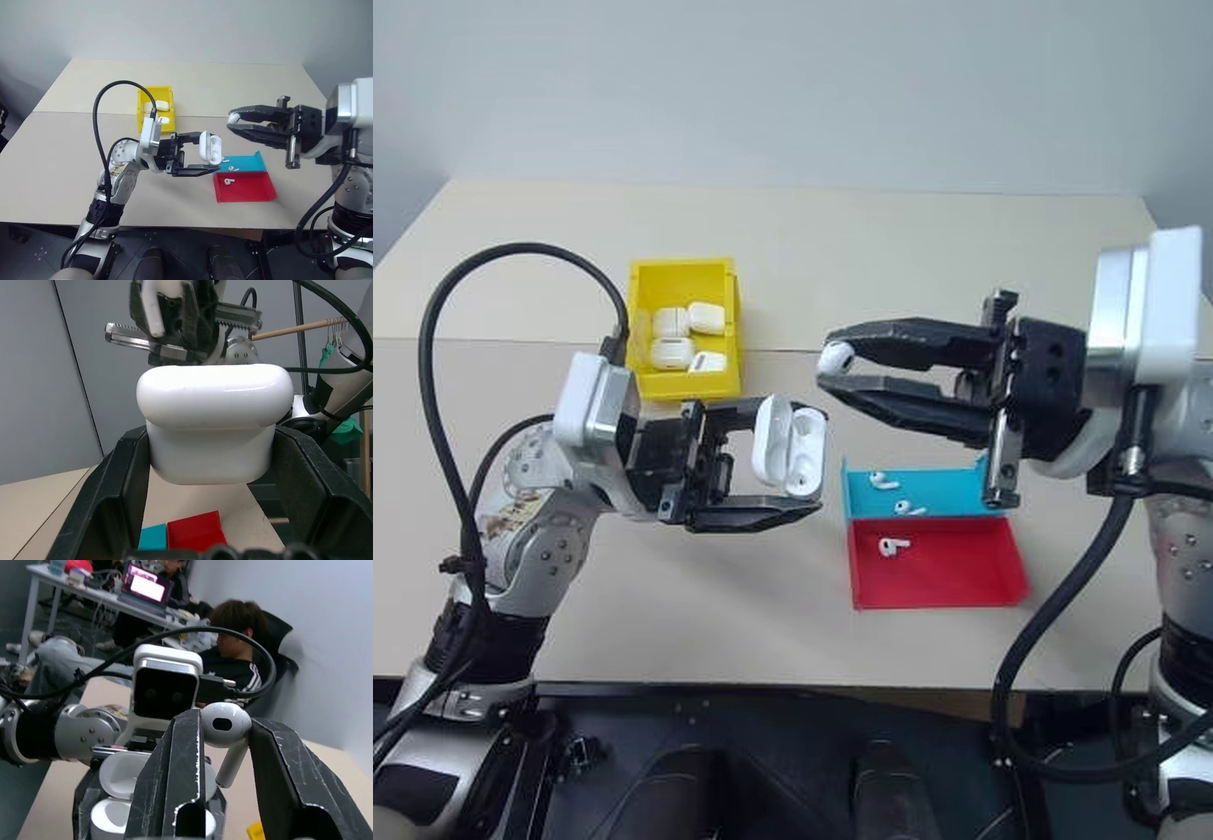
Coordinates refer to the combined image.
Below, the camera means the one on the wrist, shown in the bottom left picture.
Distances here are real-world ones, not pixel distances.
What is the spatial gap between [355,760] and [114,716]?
83.3 cm

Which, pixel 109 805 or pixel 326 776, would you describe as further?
pixel 109 805

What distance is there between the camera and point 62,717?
301mm

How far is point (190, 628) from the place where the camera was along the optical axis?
10.68 inches

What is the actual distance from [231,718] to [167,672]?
0.099 m

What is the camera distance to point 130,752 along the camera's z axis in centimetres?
19.0

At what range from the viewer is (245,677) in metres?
1.183

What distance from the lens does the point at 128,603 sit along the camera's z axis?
68.99 inches

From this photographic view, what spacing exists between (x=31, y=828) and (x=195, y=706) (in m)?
0.250

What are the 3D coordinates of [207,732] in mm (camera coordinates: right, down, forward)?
(7, 11, 98)

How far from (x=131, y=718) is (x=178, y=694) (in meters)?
0.037

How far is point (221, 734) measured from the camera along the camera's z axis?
0.321 feet

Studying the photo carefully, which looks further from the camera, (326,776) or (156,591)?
(156,591)

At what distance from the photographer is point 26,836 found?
31.9 cm

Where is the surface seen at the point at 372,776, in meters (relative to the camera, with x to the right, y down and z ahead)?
(0.517, 0.214, 0.799)

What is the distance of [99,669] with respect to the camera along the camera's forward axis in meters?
0.272

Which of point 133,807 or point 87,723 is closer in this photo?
point 133,807
